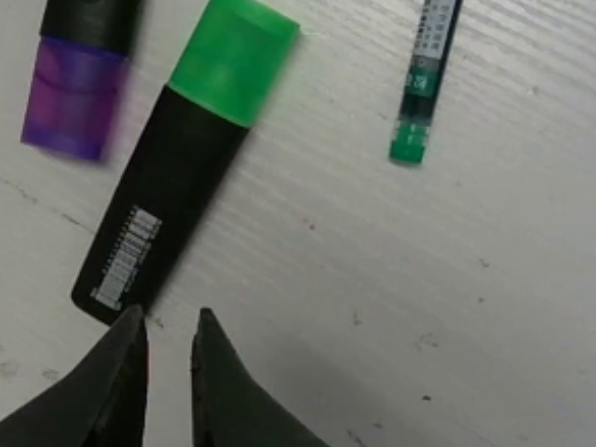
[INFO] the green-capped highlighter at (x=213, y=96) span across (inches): 1.0
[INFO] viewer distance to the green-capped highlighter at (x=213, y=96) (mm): 222
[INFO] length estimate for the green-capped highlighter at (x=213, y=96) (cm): 10.2
